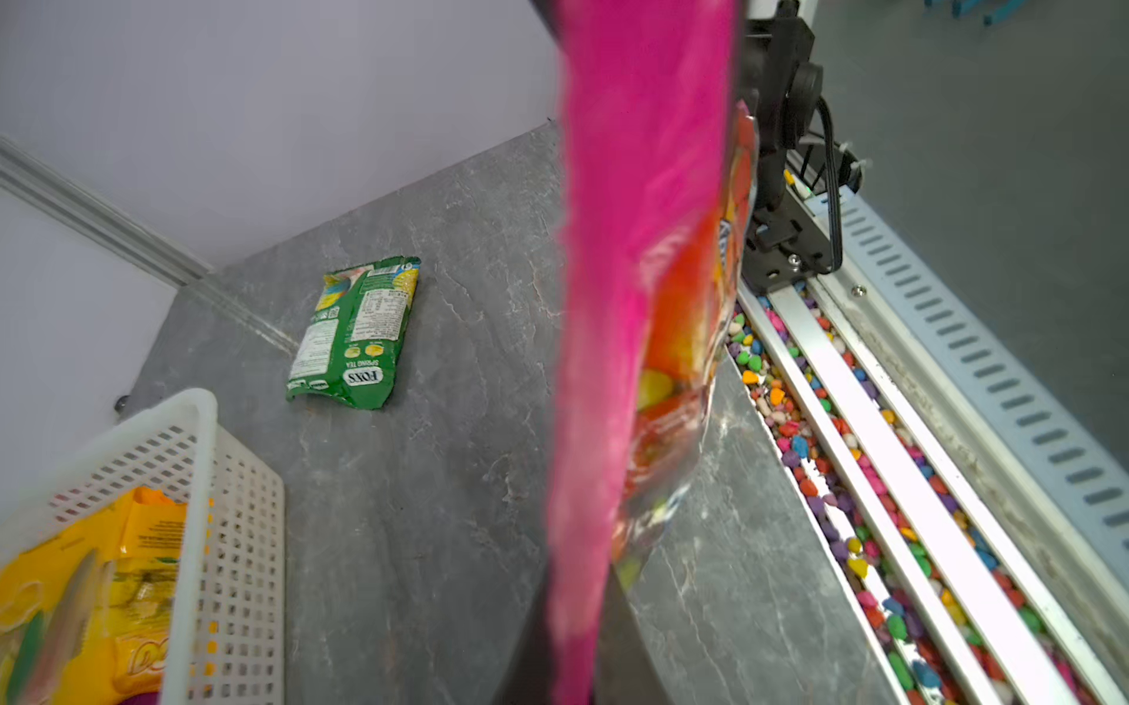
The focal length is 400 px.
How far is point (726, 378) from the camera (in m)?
0.308
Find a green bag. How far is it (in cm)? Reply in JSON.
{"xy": [350, 346], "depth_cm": 39.8}
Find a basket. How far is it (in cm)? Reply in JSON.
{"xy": [170, 451], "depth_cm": 31.9}
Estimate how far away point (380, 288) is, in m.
0.428
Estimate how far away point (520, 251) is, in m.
0.438
